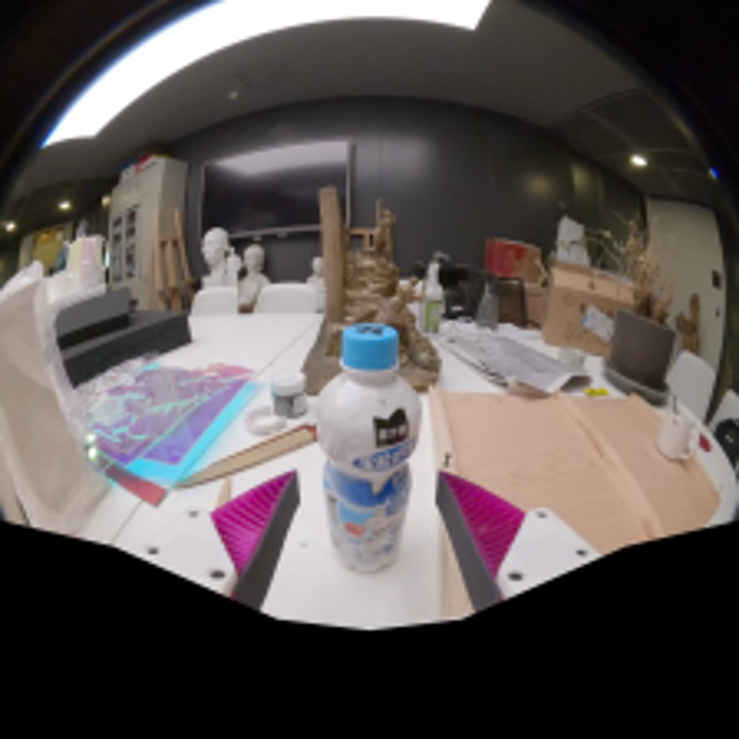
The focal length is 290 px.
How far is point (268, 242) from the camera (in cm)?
235.7
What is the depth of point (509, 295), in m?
1.431
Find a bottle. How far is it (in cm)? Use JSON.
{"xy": [367, 417], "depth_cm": 14.3}
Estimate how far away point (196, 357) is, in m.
0.673
